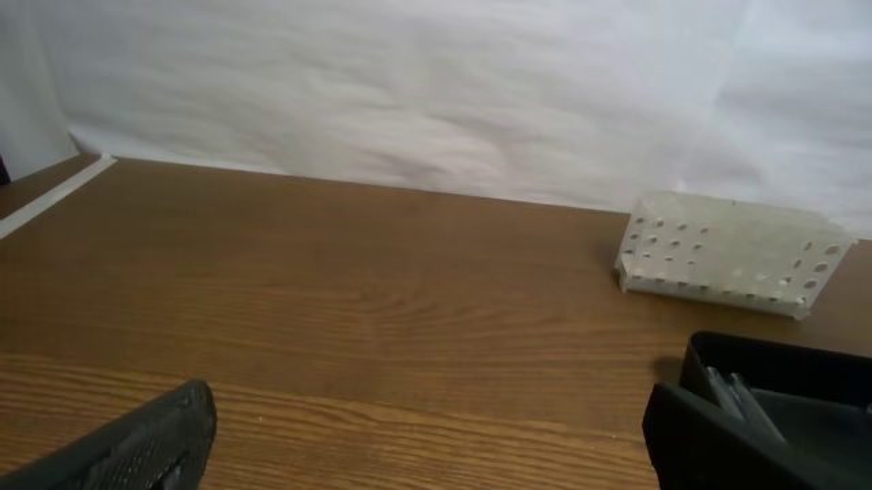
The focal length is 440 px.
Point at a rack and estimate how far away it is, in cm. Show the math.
Location: (728, 256)
Opposite edges: (623, 236), (834, 270)
Span in pixels = √((834 - 623)² + (270 - 236)²) = 214 px
Physical span ≈ 19.9 cm
Depth = focal length · physical span / span in pixels = 440 · 19.9 / 214 = 40.9 cm
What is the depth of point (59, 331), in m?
0.348
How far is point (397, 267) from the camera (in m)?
0.463
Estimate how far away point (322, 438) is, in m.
0.284
